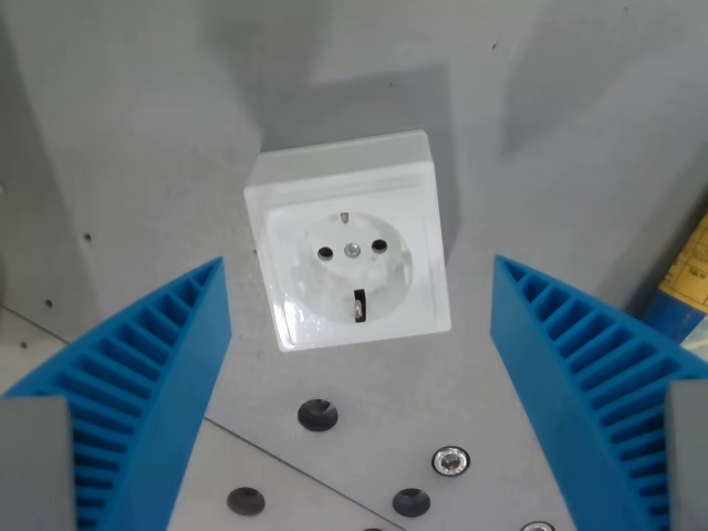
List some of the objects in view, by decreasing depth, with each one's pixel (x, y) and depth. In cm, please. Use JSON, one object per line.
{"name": "silver metal screw", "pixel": [451, 461], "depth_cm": 31.2}
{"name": "yellow and blue bottle", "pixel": [678, 309], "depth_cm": 25.2}
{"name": "silver metal screw", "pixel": [352, 250], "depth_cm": 23.1}
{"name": "white power socket", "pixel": [347, 235], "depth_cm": 22.5}

